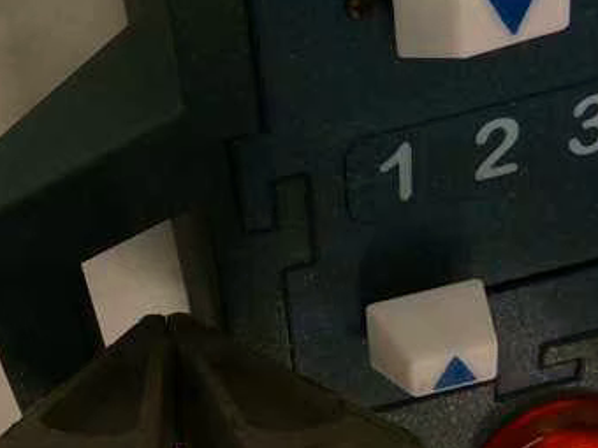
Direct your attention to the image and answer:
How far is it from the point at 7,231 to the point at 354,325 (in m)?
0.060

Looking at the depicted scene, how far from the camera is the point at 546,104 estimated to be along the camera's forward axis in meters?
0.120

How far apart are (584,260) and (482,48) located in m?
0.058

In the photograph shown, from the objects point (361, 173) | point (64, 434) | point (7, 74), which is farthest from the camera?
point (7, 74)

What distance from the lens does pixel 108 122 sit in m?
0.108

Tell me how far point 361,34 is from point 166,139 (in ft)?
0.095

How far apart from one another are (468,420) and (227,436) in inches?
2.89

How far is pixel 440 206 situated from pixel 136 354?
51 millimetres

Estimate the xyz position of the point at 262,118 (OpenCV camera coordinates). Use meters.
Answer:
(-0.005, -0.014, 0.105)

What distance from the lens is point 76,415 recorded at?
3.51 inches

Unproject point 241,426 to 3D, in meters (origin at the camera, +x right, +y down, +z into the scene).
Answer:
(-0.007, 0.024, 0.092)

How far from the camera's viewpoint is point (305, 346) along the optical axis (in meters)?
0.132

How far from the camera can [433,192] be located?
12.2 centimetres

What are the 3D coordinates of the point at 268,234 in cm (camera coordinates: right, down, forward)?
(-0.5, 0.2, 11.6)

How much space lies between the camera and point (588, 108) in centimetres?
12.3

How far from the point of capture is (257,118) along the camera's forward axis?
0.105 meters

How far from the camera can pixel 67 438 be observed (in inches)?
3.25

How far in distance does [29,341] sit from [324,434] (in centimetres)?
5.1

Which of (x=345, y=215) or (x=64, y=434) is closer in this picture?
(x=64, y=434)

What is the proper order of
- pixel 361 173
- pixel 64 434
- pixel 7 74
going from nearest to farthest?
pixel 64 434 < pixel 361 173 < pixel 7 74

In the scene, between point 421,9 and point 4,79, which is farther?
point 4,79

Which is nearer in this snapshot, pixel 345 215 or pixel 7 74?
pixel 345 215

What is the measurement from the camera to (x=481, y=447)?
0.162 meters
